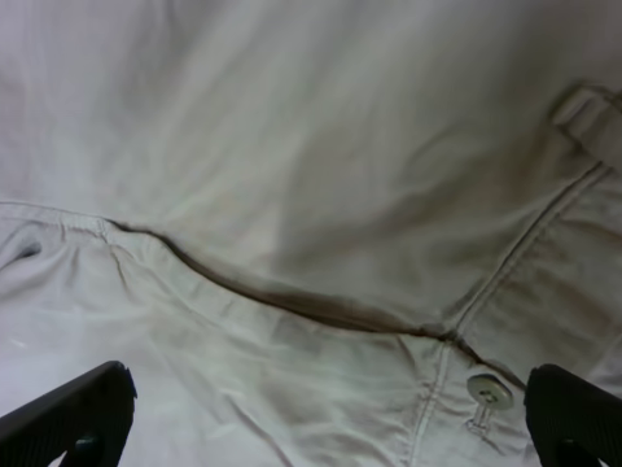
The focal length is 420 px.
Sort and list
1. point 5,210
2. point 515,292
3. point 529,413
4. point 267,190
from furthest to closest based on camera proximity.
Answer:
point 5,210
point 267,190
point 515,292
point 529,413

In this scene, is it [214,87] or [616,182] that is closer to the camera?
[616,182]

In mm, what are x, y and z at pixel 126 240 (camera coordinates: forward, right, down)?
(205, -88, 3)

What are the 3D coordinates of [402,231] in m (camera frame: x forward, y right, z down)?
(0.157, 0.034, -0.001)

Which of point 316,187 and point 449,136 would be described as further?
point 316,187

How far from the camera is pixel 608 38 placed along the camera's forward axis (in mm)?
115

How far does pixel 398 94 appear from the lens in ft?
0.459

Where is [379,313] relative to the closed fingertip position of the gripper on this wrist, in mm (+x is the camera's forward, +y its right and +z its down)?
(78, 24, -2)

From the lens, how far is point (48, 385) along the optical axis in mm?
273

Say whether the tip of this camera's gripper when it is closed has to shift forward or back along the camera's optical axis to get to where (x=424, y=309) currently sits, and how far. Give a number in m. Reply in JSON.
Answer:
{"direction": "forward", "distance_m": 0.070}

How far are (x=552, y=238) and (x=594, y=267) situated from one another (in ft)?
0.056

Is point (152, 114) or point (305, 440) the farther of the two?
point (305, 440)

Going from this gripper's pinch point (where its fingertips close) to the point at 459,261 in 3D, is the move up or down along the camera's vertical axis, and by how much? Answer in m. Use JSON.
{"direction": "up", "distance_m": 0.024}

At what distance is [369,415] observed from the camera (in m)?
0.193

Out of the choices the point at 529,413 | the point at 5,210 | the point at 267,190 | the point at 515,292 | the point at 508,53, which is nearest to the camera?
the point at 529,413

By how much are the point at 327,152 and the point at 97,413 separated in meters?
0.108

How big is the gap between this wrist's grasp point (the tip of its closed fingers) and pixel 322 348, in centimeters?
9.5

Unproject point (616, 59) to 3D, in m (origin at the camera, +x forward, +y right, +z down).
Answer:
(0.116, 0.088, -0.050)

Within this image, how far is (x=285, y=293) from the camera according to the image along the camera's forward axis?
18.5cm

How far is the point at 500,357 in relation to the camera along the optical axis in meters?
0.158

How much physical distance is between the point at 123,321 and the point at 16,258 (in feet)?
0.238

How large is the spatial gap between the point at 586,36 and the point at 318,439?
199 mm

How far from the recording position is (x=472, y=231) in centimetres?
14.7

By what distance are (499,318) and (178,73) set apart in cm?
15.4

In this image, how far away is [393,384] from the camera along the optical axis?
18.2 cm

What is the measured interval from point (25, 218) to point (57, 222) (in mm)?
22

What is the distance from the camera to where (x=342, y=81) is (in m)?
0.145
